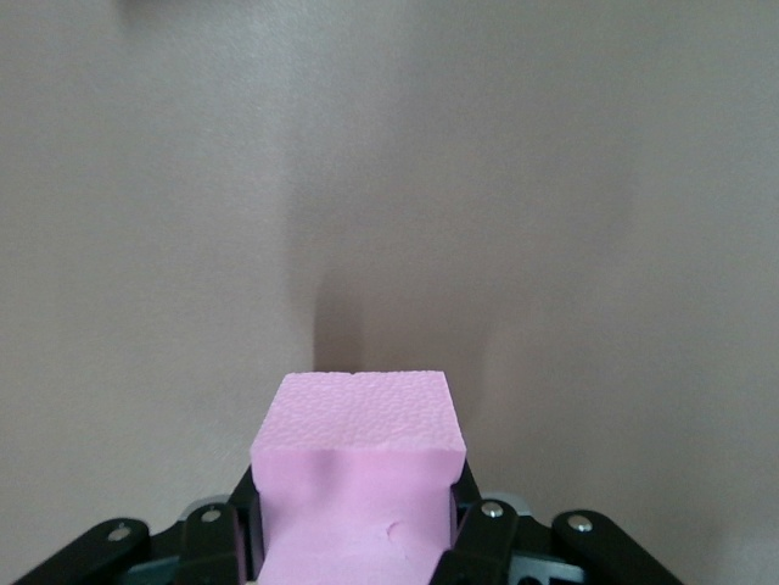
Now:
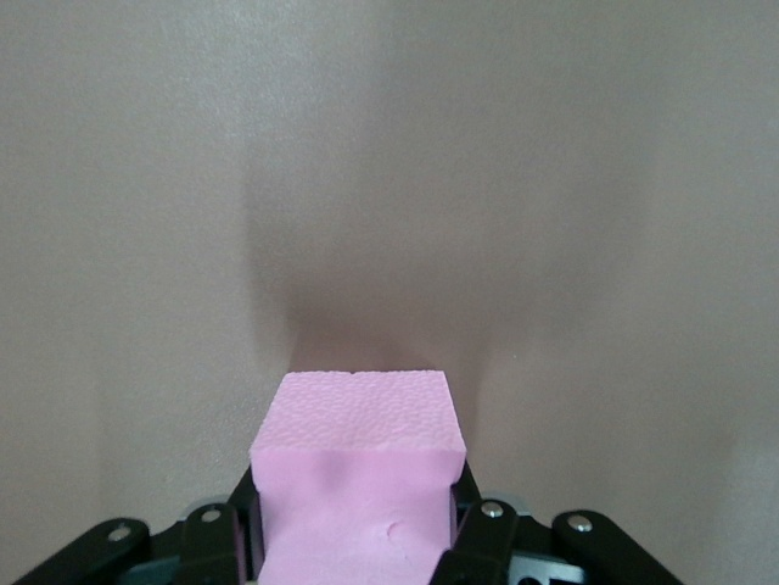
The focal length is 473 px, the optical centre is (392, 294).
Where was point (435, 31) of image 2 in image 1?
[492, 192]
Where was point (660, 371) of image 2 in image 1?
[663, 468]
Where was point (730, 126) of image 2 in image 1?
[726, 274]
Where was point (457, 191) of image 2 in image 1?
[502, 317]
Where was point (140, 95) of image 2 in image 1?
[252, 232]
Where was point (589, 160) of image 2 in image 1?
[611, 296]
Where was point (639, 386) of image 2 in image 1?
[646, 481]
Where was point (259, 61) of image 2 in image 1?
[350, 210]
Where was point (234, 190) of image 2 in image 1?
[321, 310]
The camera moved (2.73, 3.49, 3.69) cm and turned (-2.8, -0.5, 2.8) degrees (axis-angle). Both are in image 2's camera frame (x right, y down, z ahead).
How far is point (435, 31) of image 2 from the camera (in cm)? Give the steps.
In image 1: (492, 192)
Lens distortion: small
Without the rotation = (492, 192) rotated by (2.8, 0.5, -2.8) degrees = (492, 162)
Parallax in y = 162 - 31 = 131 px
Pixels from centre = 162 - 294 = -132 px
Depth = (focal length * move down - pixels from centre * move ahead) / parallax = (473 * 3.49 - (-132) * 3.69) / 131 = (1650.77 - (-487.08)) / 131 = 2137.85 / 131 = 16.3 cm
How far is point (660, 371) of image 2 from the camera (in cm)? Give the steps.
In image 1: (663, 468)
Lens distortion: small
Without the rotation = (663, 468) rotated by (2.8, 0.5, -2.8) degrees = (672, 430)
Parallax in y = 430 - 371 = 59 px
Pixels from centre = 430 - 294 = 136 px
Depth = (focal length * move down - pixels from centre * move ahead) / parallax = (473 * 3.49 - 136 * 3.69) / 59 = (1650.77 - 501.84) / 59 = 1148.93 / 59 = 19.5 cm
